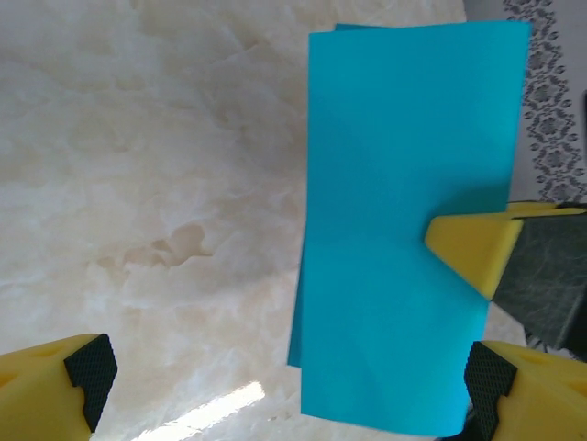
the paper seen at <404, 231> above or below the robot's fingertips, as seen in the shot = Above.
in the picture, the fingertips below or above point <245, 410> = Above.
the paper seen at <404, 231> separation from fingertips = 10.3 cm.
